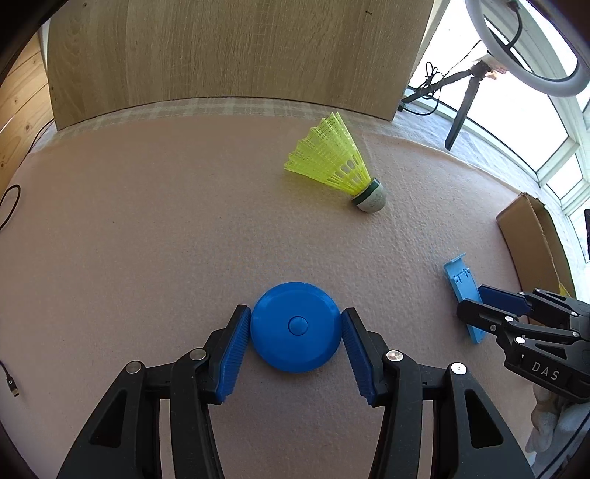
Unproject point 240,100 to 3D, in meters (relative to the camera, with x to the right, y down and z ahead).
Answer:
(-0.069, -0.188, 0.233)

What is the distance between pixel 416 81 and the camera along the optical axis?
285 mm

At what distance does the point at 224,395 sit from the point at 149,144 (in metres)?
0.230

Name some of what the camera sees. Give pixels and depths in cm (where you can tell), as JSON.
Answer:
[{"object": "black cable", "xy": [18, 195]}, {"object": "wooden panel", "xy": [221, 55]}, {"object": "yellow shuttlecock", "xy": [337, 162], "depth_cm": 15.0}]

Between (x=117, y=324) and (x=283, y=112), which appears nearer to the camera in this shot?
(x=117, y=324)

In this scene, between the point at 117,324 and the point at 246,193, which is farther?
the point at 246,193

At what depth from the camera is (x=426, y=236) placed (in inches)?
7.21

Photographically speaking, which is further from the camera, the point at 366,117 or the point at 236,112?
the point at 366,117

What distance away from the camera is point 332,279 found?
14.8cm

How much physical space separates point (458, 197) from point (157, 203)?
1.054ft

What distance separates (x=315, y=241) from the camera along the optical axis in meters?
0.159

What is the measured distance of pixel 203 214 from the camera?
15.2cm

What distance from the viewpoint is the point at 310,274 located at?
0.147 metres

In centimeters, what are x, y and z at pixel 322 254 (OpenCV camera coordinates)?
(1.8, 0.3, 15.5)

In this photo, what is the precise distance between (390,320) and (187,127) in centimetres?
25.9

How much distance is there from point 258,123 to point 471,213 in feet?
0.903

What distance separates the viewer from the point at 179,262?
0.438ft

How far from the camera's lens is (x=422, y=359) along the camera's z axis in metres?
0.132
